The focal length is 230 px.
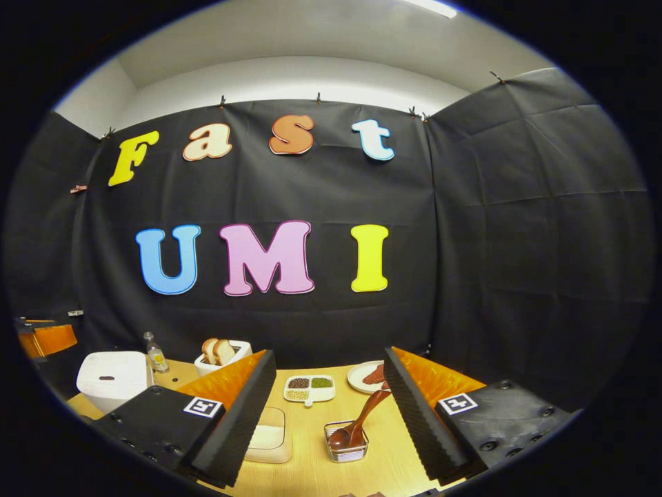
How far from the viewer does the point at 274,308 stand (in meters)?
0.802

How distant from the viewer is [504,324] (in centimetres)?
60.2

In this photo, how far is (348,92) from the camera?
1049 mm

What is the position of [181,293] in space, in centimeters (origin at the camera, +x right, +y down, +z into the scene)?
(-59.7, 19.9, 72.5)

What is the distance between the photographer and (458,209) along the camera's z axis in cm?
86.8

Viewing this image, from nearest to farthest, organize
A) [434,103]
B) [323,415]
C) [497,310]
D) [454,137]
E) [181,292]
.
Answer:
[323,415]
[497,310]
[181,292]
[454,137]
[434,103]

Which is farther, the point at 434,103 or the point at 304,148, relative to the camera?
the point at 434,103

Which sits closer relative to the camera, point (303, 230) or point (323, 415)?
point (323, 415)

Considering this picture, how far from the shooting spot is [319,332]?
2.712ft

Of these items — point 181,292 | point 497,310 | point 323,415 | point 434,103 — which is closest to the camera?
point 323,415

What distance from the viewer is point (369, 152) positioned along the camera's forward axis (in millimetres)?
934

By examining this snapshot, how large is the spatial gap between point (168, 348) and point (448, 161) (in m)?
1.636

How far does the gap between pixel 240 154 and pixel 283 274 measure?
0.595 m

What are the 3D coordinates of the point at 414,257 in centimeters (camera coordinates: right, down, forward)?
(37.1, 4.2, 94.1)

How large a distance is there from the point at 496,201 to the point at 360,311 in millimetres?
766

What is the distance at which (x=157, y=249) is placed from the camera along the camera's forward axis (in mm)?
700

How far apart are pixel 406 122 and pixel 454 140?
315 mm

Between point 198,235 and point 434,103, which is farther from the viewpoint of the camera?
point 434,103

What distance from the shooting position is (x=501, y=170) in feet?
2.108

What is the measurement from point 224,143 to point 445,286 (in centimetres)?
123.6

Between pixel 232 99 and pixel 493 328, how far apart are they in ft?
5.532

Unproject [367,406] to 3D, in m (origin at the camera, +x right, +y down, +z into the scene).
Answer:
(0.076, 0.363, 0.336)

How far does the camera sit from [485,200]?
0.738m
